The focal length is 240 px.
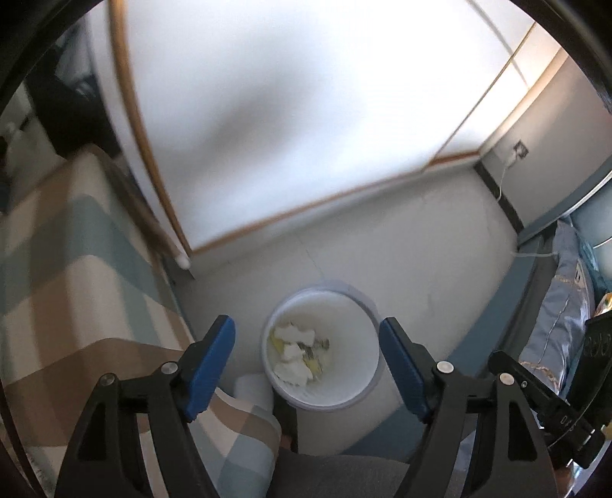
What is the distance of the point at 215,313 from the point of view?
53.1 cm

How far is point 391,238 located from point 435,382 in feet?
2.32

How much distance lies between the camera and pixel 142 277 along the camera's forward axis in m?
0.22

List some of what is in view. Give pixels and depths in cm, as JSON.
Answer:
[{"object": "pale floor", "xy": [421, 245], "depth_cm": 74.0}, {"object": "white waste bin", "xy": [367, 377], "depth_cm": 33.2}, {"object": "white wardrobe", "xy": [287, 115], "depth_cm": 26.4}]

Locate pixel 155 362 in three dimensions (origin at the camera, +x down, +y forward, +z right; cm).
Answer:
(8.4, 15.6, -12.6)

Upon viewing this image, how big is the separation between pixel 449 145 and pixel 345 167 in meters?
0.49

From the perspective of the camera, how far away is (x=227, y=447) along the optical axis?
176 mm

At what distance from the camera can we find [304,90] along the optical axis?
0.23 m

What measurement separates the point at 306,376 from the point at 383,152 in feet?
1.74

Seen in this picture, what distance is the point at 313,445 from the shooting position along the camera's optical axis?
0.44m

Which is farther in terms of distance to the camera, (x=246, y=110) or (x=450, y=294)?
(x=450, y=294)

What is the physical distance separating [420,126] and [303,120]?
0.33m

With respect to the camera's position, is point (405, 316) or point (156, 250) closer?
point (156, 250)

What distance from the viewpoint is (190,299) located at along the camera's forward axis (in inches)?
20.77

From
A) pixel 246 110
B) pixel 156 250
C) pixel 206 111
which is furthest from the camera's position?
pixel 156 250

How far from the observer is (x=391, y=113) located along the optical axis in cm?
35.3

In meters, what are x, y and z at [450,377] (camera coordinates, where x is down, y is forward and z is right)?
(0.039, 0.062, 0.049)

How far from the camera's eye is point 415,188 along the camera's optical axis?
84.7 centimetres
